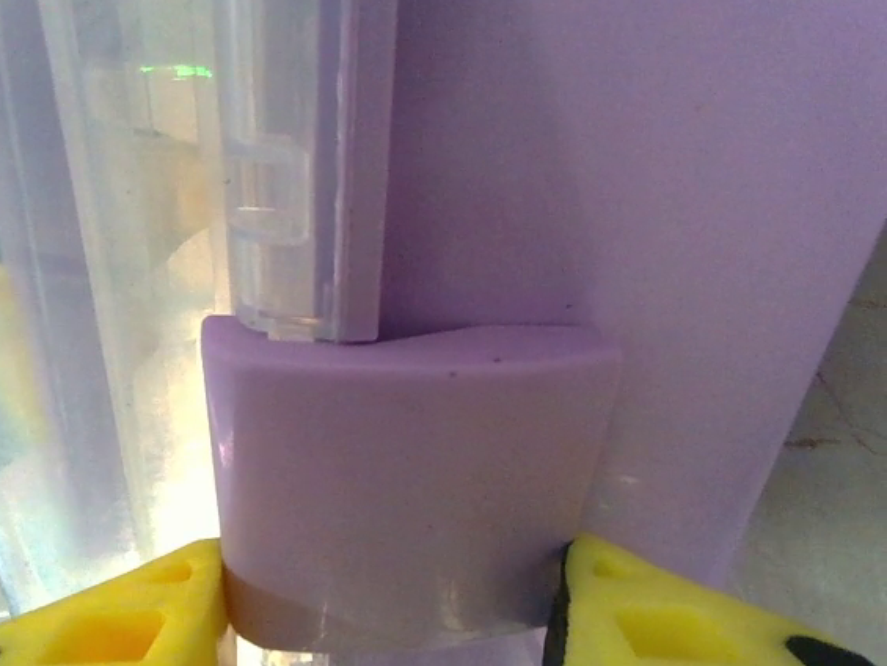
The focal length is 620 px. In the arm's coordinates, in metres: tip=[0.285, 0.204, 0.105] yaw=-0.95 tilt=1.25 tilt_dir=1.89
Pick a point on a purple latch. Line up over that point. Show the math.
Purple latch: pixel (408, 468)
Spot straight below the gripper: (829, 487)
Error right in the picture ≈ 0.016 m, after correcting for the viewing angle (in raw pixels, the point is left of the landing spot)
Error up in the picture ≈ 0.023 m
Picture right, in the arm's axes = (cos(yaw), sin(yaw)) = (cos(-0.95), sin(-0.95)) = (0.582, -0.813)
Picture up, in the arm's axes = (-sin(yaw), cos(yaw)) = (0.813, 0.582)
Move = error right · picture right + error up · picture up = 0.016 · (0.582, -0.813) + 0.023 · (0.813, 0.582) = (0.028, 0.000) m
New position = tip + move = (0.285, 0.204) + (0.028, 0.000) = (0.313, 0.204) m
Distance to move = √(0.028² + 0.000²) = 0.028 m
Already lined up (within 0.02 m)? 0.028 ≥ 0.02, so no
